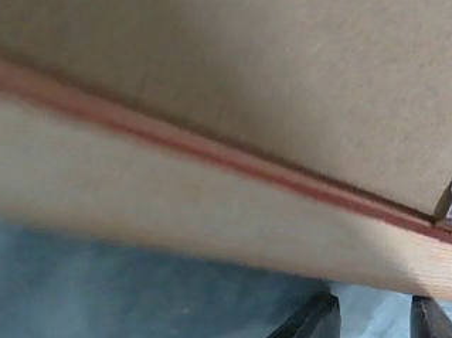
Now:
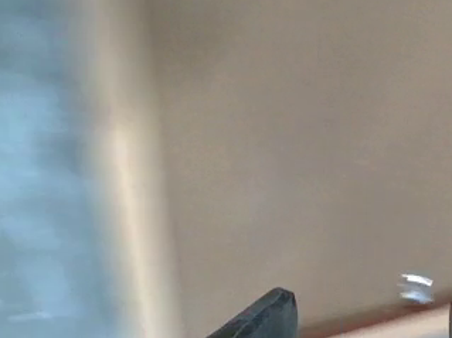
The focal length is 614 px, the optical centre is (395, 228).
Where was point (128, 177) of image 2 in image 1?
out of view
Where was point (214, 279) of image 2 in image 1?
out of view
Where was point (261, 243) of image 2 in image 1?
out of view
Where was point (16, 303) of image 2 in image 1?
out of view
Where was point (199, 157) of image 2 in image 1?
out of view
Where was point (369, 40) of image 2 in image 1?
out of view
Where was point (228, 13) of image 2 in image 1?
out of view
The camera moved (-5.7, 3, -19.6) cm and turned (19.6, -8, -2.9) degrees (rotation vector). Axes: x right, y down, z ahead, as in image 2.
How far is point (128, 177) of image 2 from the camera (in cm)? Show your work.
Same point in image 1: out of view, so can't triangulate
Depth by eye ≈ 21.2 cm
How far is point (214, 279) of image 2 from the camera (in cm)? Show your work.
Same point in image 1: out of view, so can't triangulate
Depth by eye ≈ 24.7 cm
